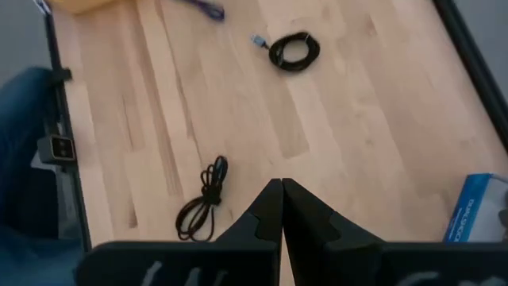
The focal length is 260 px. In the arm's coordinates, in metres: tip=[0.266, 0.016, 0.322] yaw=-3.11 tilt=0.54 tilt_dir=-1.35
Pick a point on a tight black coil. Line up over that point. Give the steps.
Tight black coil: pixel (294, 51)
Spot straight below the gripper: (283, 187)
Gap right in the image ~ 0.024 m
Gap up in the image ~ 0.244 m
Image right, in the arm's axes = (cos(yaw), sin(yaw)) = (cos(-3.11), sin(-3.11)) = (-1.000, -0.032)
Image up, in the arm's axes = (-sin(yaw), cos(yaw)) = (0.032, -1.000)
Move = gap right * image right + gap up * image up = 0.024 * (-1.000, -0.032) + 0.244 * (0.032, -1.000) = (-0.016, -0.245) m
Goal = tip + move = (0.266, 0.016) + (-0.016, -0.245) = (0.250, -0.229) m
Distance to move = sqrt((-0.016)**2 + (-0.245)**2) = 0.246 m
Already lined up (within 0.02 m)? 0.246 >= 0.02, so no
